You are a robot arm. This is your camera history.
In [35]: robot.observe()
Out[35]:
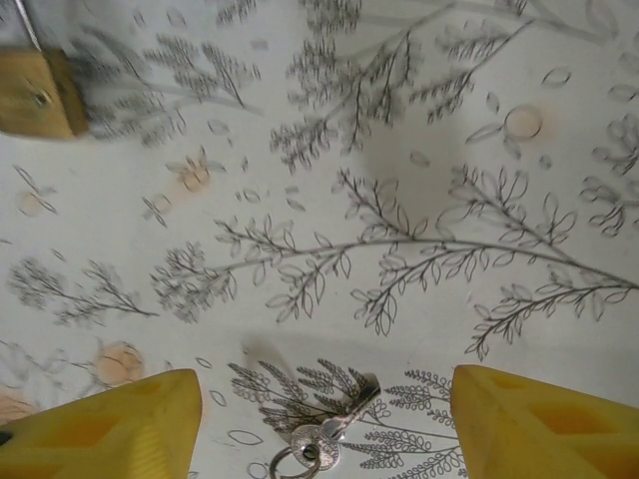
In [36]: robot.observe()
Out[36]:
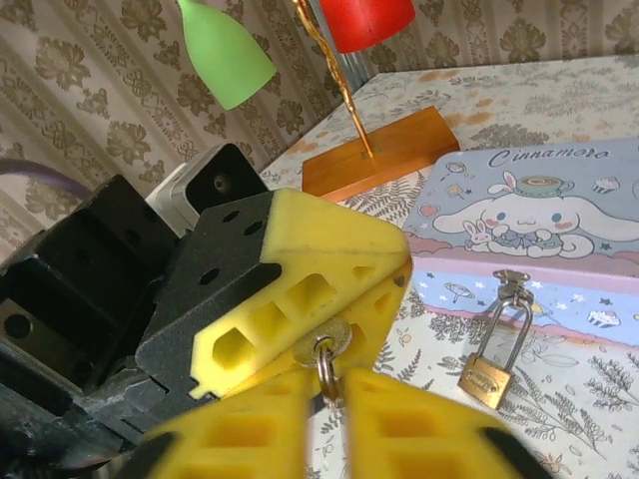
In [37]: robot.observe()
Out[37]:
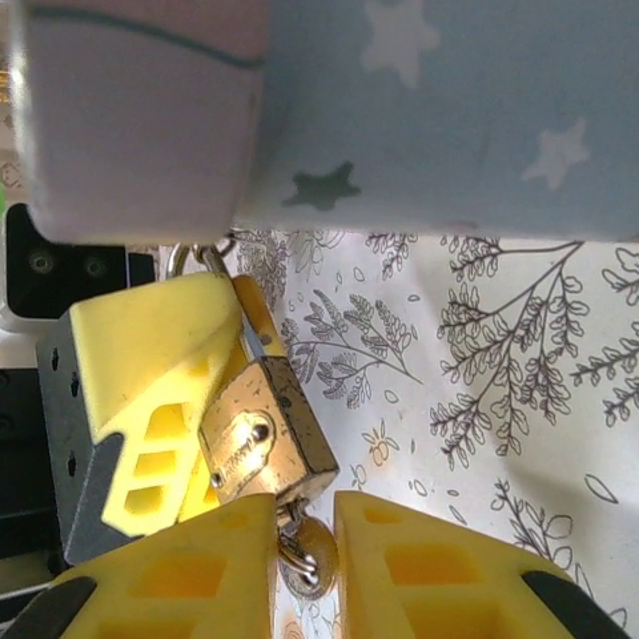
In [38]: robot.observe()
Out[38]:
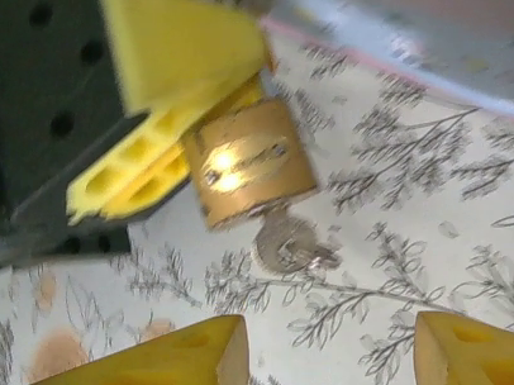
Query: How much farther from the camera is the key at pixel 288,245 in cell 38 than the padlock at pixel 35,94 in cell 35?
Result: 5.7 cm.
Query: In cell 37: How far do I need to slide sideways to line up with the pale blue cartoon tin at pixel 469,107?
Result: Right: 1.2 cm.
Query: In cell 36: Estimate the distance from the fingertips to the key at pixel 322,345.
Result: 1.1 cm.
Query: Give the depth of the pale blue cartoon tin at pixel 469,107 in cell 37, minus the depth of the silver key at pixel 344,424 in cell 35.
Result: -7.4 cm.
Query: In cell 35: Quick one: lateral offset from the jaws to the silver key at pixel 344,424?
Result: Right: 0.6 cm.
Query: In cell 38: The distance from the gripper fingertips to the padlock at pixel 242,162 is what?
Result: 4.6 cm.
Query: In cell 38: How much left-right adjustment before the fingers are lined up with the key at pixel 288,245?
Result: Left: 1.3 cm.
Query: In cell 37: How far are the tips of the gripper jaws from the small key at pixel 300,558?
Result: 1.0 cm.
